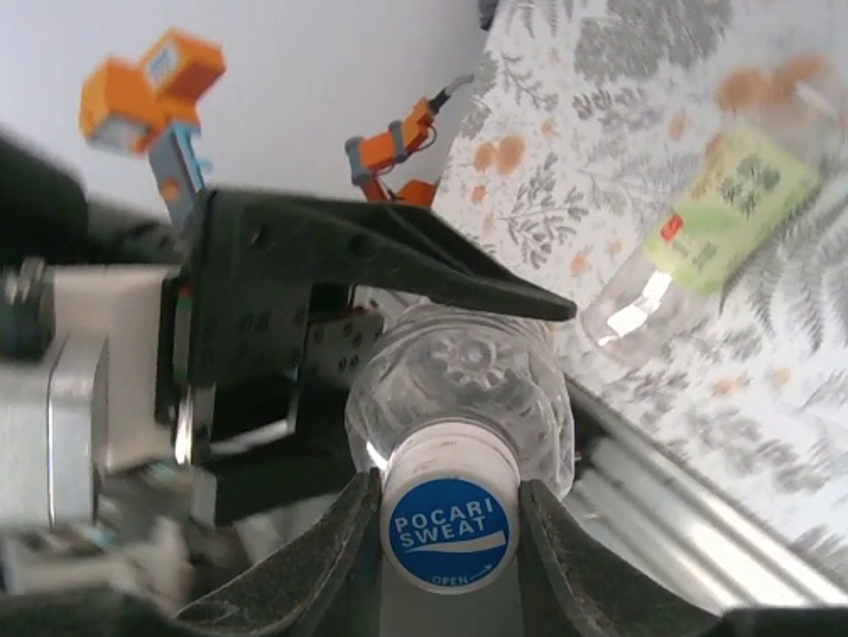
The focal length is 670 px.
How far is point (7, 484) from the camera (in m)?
0.15
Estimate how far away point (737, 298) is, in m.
0.46
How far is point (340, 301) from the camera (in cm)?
25.6
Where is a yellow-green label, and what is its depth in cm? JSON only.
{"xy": [750, 186], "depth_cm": 40.0}
